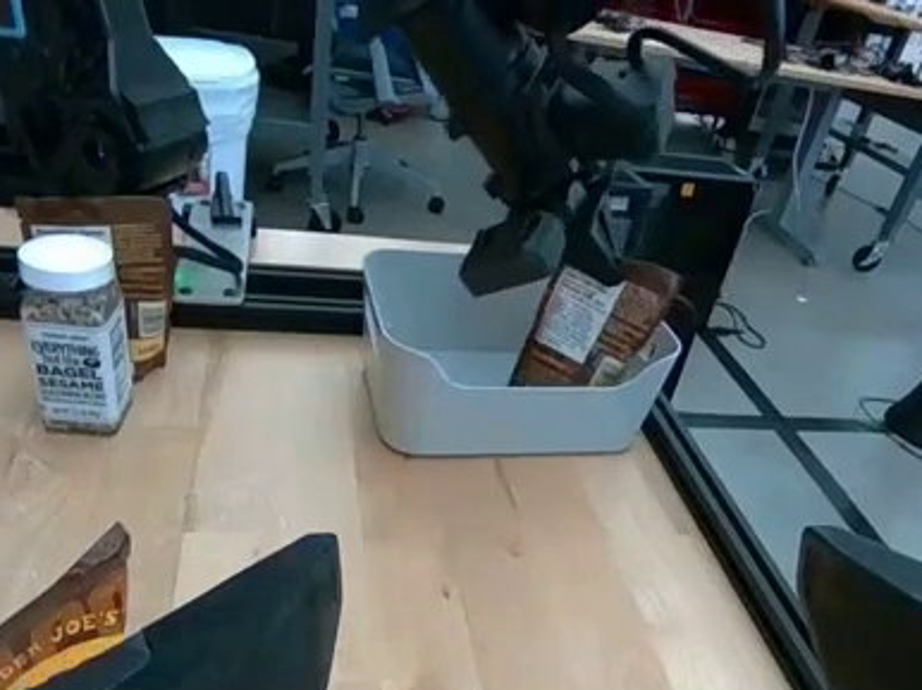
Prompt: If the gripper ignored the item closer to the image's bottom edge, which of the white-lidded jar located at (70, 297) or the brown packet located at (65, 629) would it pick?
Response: the white-lidded jar

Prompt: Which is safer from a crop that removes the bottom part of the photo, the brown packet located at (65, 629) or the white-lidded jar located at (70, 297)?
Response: the white-lidded jar

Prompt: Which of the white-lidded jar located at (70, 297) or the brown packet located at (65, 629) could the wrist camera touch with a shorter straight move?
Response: the brown packet

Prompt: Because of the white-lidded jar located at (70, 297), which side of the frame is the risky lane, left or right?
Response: left

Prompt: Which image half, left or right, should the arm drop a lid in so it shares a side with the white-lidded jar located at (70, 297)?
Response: left

